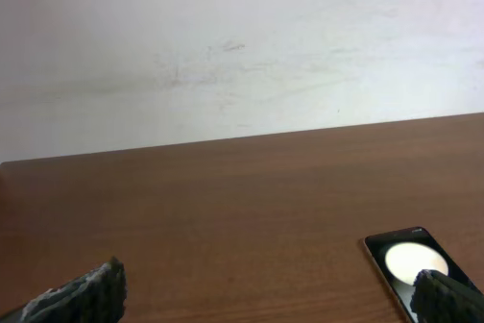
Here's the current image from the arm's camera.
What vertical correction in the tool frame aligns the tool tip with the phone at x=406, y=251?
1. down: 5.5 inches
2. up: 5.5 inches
1.
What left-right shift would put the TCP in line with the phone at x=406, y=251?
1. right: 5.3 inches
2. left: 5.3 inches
1.
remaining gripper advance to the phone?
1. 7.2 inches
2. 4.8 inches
1.
